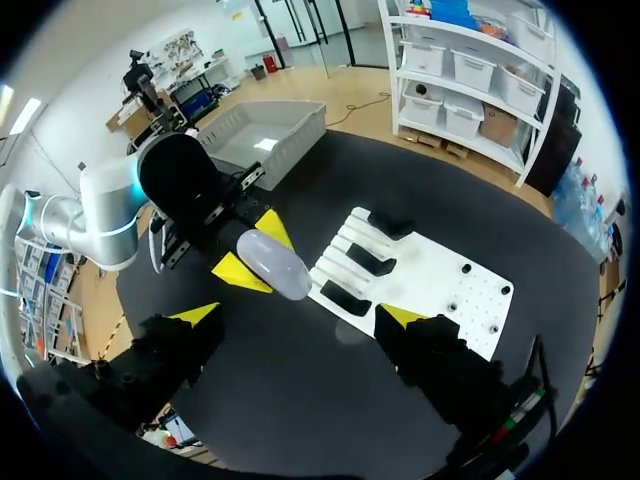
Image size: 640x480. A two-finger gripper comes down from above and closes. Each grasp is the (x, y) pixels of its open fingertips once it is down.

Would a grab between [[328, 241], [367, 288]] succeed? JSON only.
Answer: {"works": false, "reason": "slips"}

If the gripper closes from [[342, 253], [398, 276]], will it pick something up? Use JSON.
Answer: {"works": true}

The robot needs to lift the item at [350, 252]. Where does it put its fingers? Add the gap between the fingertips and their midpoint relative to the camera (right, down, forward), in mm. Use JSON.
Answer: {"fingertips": [[361, 277], [377, 252]], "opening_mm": 42, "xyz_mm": [83, 42, 271]}

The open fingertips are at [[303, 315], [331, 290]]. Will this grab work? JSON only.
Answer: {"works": false, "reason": "finger_hits_object"}

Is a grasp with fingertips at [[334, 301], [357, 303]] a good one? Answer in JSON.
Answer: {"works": false, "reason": "too_narrow"}

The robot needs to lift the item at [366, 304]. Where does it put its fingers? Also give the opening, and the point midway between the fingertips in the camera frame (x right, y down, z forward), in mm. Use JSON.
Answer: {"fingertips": [[336, 315], [355, 287]], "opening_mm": 43, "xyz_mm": [49, 86, 254]}

